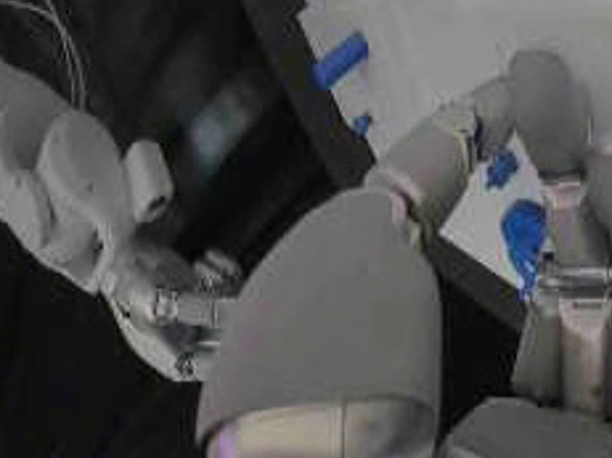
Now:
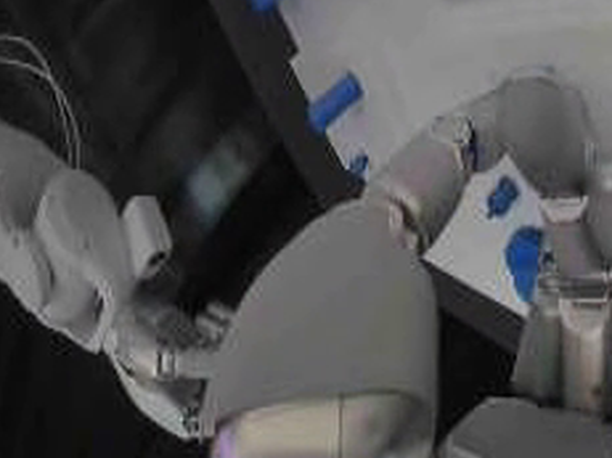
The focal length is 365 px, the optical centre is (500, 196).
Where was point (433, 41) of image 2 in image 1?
[442, 8]
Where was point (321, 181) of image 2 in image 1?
[324, 138]
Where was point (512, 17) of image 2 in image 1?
out of view
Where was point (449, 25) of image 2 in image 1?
out of view
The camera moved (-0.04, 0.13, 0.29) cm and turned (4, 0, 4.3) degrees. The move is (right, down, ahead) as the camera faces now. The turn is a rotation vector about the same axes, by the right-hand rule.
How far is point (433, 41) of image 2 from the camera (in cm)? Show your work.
Match in image 1: (442, 8)
Lens distortion: too large to triangulate
Depth by eye ≈ 17.2 cm
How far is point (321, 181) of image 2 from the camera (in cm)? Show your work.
Match in image 1: (324, 138)
Lens distortion: too large to triangulate
Depth by eye ≈ 54.8 cm
